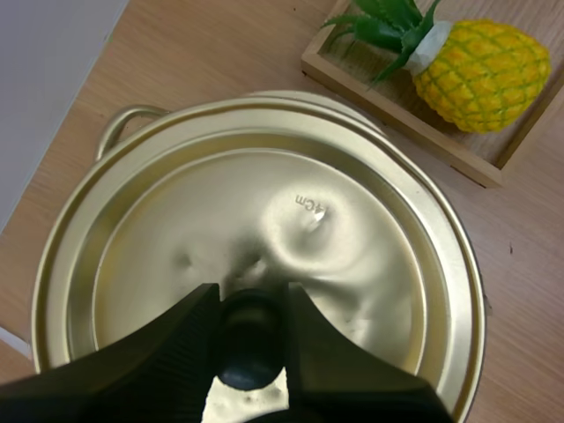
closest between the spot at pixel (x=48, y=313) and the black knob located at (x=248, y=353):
The black knob located at (x=248, y=353)
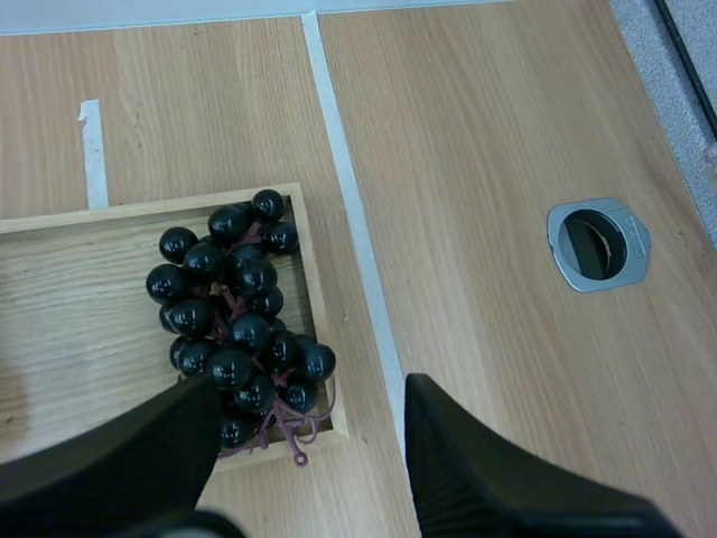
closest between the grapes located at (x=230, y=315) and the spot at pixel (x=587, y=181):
The grapes located at (x=230, y=315)
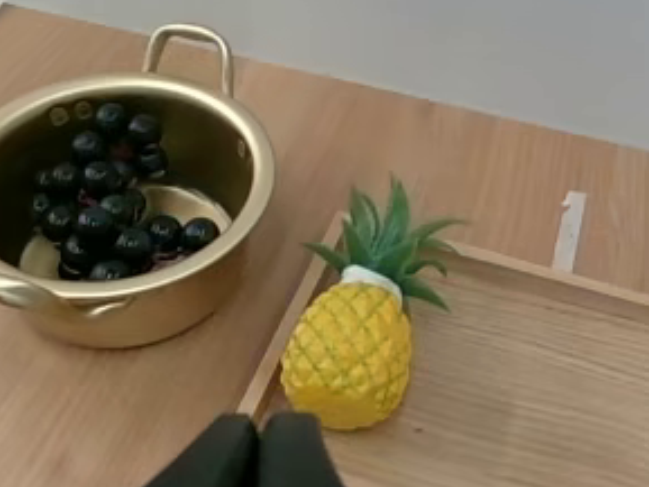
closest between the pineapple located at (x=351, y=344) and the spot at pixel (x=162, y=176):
The pineapple located at (x=351, y=344)
